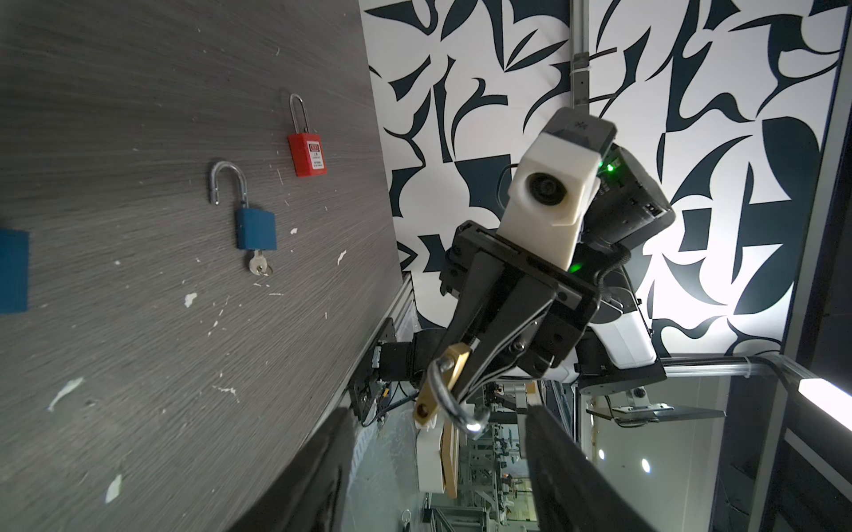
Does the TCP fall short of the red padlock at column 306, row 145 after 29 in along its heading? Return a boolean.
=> False
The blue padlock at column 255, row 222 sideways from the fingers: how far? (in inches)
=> Left: 6.4 in.
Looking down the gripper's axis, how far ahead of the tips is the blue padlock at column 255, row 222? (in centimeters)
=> 19.5 cm.
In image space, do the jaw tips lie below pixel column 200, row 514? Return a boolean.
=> False.
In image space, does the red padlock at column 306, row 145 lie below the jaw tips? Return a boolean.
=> False.
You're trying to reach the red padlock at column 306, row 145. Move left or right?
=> Left.
